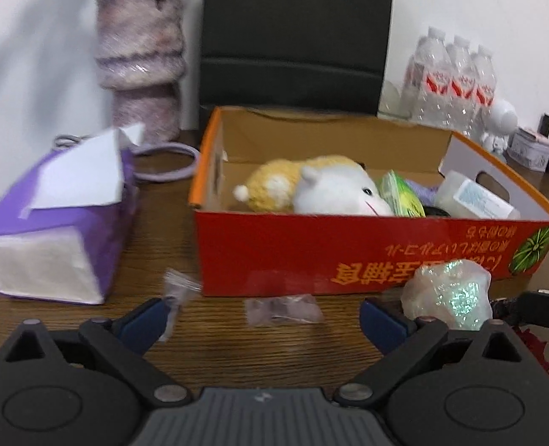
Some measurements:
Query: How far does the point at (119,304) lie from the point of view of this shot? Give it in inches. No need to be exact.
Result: Approximately 8 inches
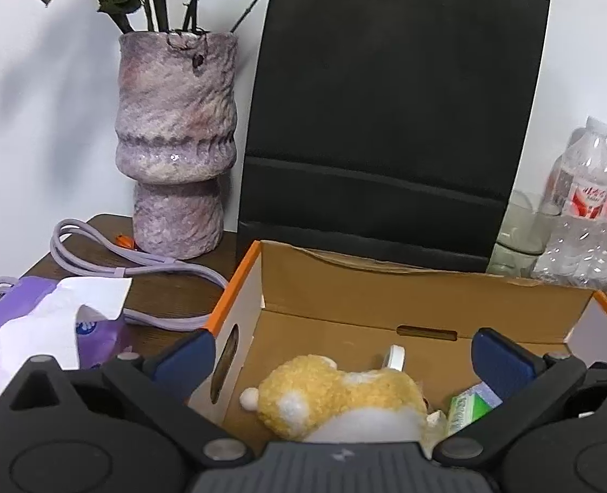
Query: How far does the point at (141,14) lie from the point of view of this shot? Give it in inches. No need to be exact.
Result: Approximately 14 inches
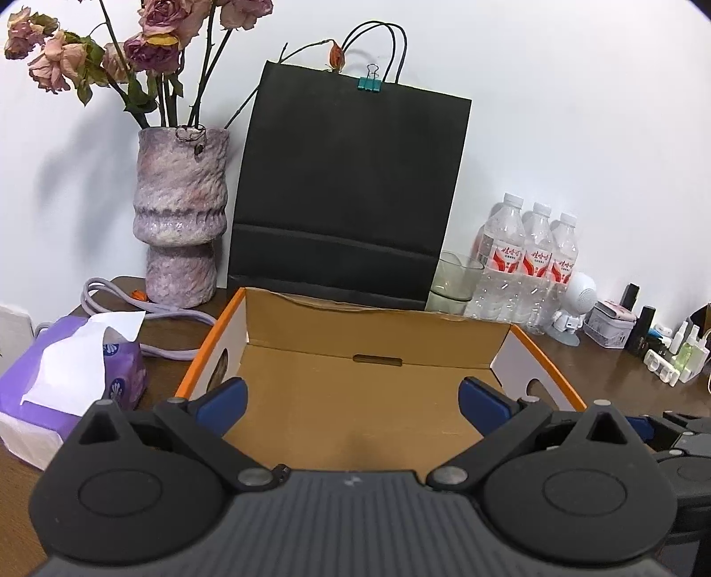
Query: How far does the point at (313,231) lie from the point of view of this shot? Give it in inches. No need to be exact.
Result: Approximately 15 inches
